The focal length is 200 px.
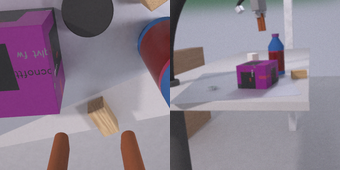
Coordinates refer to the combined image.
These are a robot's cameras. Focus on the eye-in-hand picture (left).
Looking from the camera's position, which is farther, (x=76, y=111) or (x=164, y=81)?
(x=76, y=111)

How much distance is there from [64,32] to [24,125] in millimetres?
182

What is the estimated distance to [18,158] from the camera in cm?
173.9

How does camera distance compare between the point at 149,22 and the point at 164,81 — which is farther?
the point at 149,22

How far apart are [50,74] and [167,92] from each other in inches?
4.46

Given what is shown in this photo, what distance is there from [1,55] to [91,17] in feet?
0.329

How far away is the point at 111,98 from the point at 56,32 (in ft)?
0.441

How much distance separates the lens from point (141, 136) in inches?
62.90

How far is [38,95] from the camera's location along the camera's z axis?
22.0 cm

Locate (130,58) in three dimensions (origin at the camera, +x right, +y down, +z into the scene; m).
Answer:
(0.063, -0.038, 0.281)

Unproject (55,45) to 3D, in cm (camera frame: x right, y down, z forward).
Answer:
(-3.5, -4.7, 23.9)

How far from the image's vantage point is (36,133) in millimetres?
361

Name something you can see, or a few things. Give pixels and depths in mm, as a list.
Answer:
- cylinder (87, 12): 215 mm
- box (12, 64): 201 mm
- block (102, 116): 299 mm

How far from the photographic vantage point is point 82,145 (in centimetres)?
164.9

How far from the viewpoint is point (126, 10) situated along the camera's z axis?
0.811ft

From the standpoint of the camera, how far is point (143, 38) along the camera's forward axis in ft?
0.806

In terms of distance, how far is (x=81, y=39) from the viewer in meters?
0.268
